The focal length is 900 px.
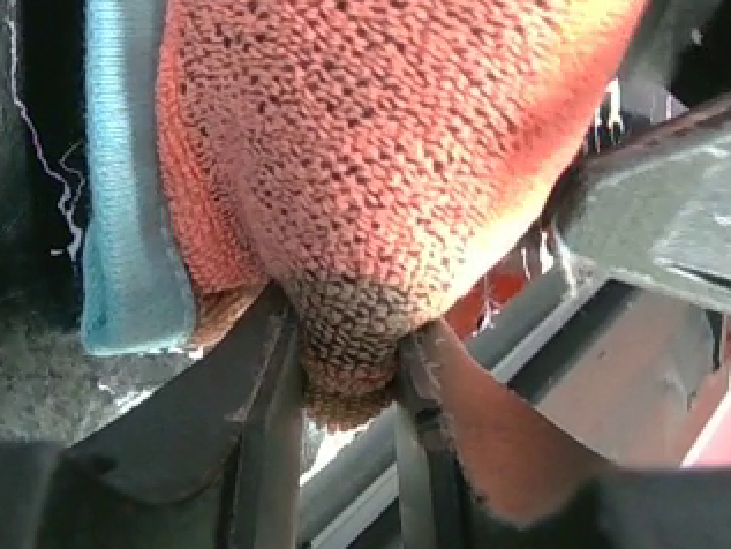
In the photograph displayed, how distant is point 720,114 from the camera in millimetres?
102

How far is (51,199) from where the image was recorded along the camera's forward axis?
0.436 ft

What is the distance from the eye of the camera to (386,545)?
0.24 metres

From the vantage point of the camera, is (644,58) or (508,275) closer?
(644,58)

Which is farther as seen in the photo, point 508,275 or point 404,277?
point 508,275

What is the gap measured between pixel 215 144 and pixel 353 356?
35 mm

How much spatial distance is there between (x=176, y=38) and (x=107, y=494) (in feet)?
0.30

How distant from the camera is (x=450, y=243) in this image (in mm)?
119

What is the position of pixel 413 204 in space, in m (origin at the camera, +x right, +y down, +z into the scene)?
(0.006, -0.009, 0.115)

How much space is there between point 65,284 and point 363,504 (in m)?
0.12

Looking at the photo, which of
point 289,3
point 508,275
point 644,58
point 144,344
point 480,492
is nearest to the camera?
point 480,492

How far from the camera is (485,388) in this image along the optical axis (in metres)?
0.10

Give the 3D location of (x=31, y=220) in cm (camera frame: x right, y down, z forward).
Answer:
(-4.9, -0.8, 13.1)

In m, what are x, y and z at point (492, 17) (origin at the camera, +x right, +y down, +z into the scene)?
(0.015, -0.031, 0.104)

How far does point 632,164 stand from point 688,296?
0.070 ft

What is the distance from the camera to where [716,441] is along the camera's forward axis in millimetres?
472

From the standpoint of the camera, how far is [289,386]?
11.7 cm

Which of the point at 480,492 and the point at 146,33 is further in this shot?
the point at 146,33

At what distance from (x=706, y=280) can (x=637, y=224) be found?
0.045 feet

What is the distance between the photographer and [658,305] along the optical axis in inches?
14.06

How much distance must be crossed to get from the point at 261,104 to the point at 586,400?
0.761 ft

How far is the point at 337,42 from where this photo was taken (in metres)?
0.11

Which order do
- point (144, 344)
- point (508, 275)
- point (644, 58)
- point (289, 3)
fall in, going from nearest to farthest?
point (289, 3)
point (144, 344)
point (644, 58)
point (508, 275)
